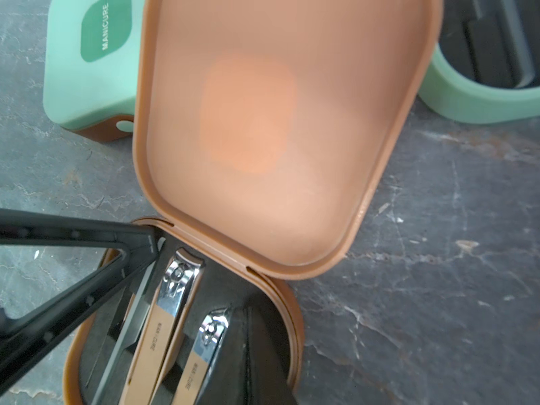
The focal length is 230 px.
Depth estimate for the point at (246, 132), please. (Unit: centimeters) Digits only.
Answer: 9.4
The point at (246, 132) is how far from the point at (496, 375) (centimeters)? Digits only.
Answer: 12.5
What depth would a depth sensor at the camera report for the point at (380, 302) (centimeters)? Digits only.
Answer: 10.3
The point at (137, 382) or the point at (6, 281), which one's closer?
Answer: point at (137, 382)
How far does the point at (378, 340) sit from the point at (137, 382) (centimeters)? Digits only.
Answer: 11.4
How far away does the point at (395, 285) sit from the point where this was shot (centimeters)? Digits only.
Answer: 10.2
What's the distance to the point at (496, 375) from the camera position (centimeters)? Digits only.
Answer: 9.2
